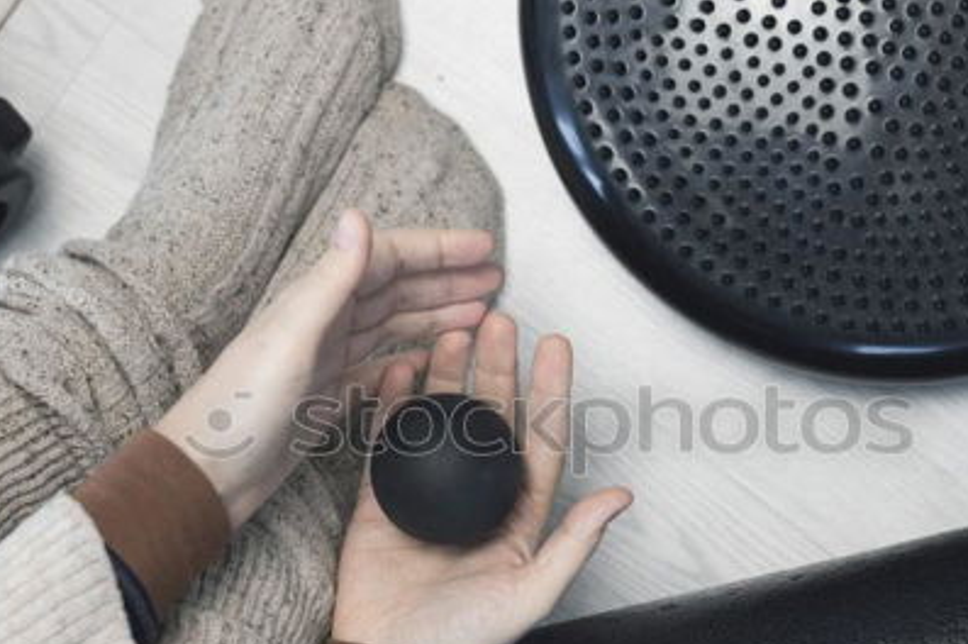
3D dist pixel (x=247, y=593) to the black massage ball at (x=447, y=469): 4 inches
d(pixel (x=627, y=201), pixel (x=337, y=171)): 6 inches
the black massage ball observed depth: 36 inches
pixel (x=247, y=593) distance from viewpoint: 38 inches
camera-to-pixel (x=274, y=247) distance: 40 inches
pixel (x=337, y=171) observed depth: 41 inches
